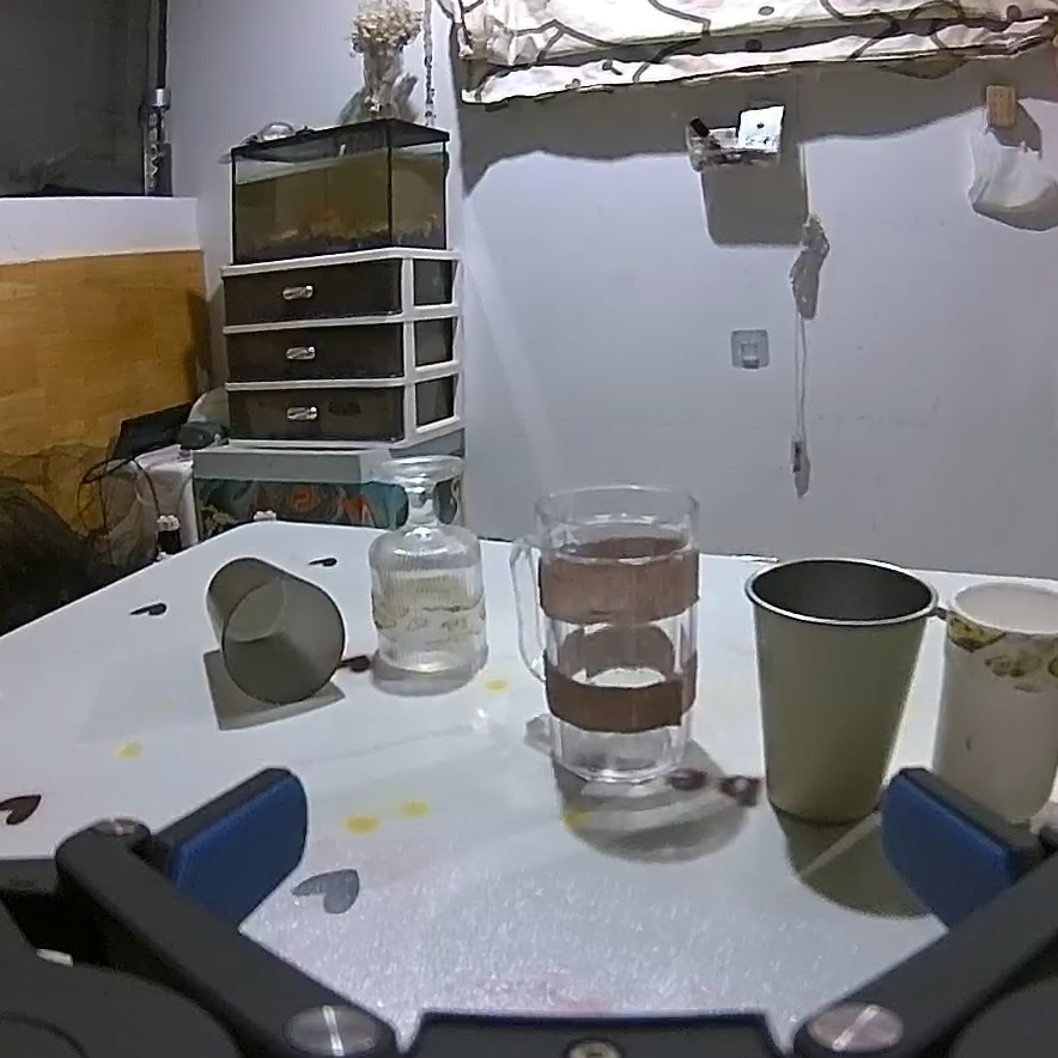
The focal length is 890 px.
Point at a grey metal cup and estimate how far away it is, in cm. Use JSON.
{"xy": [838, 630], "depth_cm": 33.9}
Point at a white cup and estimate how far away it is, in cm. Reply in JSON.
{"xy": [1017, 640], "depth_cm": 32.5}
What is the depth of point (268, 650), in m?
0.479
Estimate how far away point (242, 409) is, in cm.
130.5
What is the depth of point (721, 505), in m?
1.353
